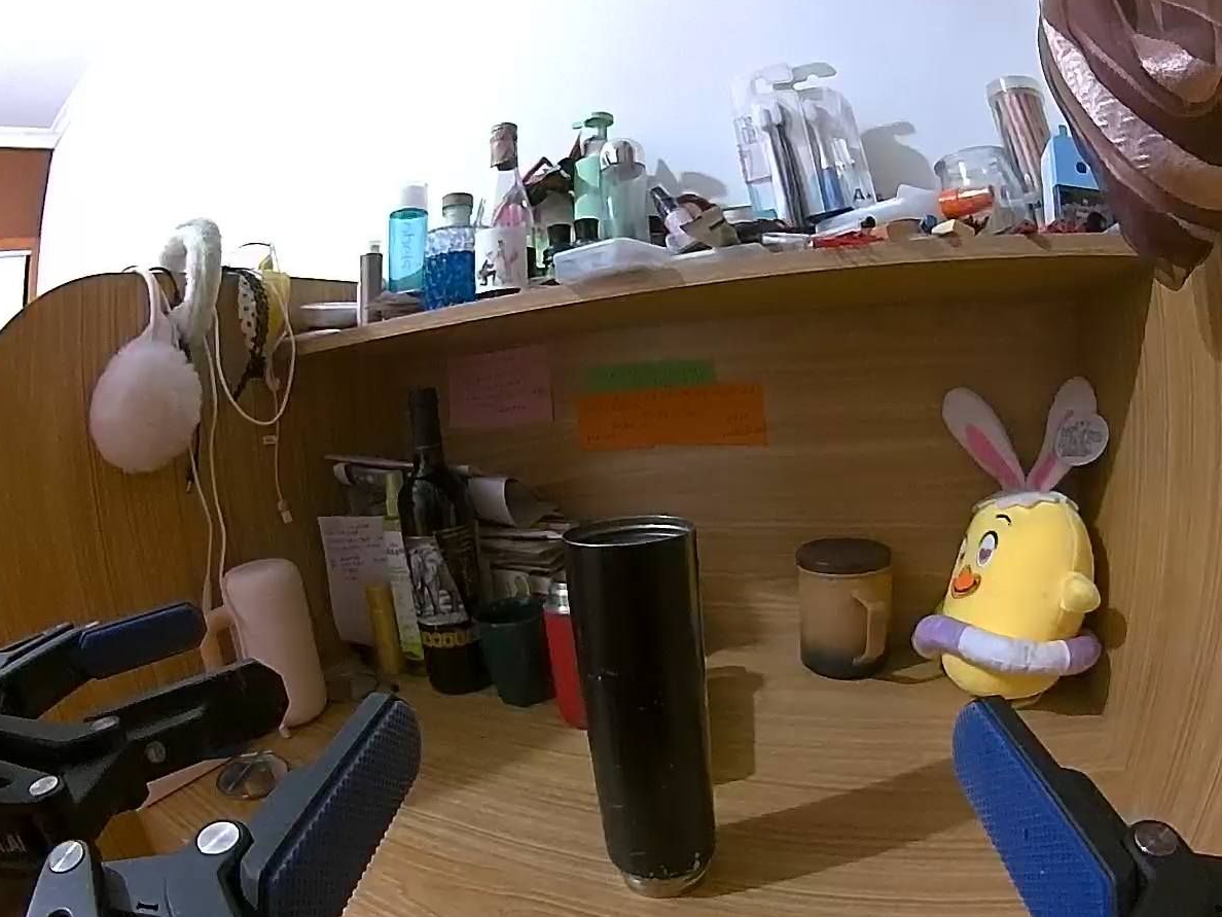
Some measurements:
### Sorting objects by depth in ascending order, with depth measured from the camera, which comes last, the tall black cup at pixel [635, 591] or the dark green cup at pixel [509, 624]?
the dark green cup

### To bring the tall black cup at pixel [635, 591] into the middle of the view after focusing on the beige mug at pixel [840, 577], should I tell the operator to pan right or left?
left

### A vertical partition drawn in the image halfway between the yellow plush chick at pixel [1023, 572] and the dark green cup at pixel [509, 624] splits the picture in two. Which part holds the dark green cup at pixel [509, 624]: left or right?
left

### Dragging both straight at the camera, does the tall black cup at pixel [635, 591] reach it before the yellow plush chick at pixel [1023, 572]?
yes

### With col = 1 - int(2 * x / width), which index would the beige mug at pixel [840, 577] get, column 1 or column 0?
column 0

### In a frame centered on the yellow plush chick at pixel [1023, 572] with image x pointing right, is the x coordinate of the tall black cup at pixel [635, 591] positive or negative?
negative

